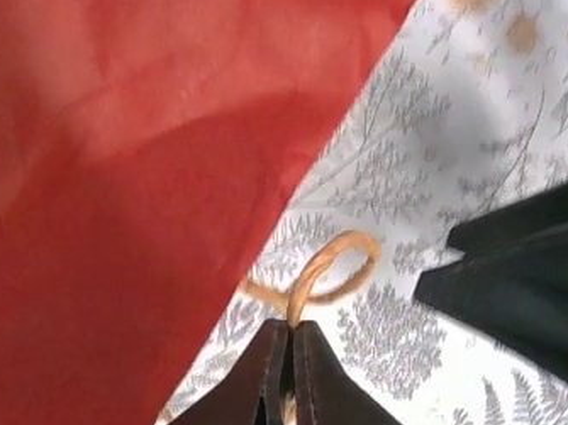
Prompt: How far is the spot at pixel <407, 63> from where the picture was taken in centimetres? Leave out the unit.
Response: 34.7

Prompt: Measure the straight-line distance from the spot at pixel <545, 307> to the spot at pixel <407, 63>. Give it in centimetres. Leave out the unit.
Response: 17.1

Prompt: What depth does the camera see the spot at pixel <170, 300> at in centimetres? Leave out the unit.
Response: 19.8

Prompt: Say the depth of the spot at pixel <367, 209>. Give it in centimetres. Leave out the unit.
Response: 34.2

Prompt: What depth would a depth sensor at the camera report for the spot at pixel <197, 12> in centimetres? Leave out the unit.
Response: 18.8

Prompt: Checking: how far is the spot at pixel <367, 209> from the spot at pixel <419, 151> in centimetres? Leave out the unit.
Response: 4.2

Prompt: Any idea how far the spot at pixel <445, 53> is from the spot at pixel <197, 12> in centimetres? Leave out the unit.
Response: 19.8

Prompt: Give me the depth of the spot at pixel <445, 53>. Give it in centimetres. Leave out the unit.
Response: 35.1

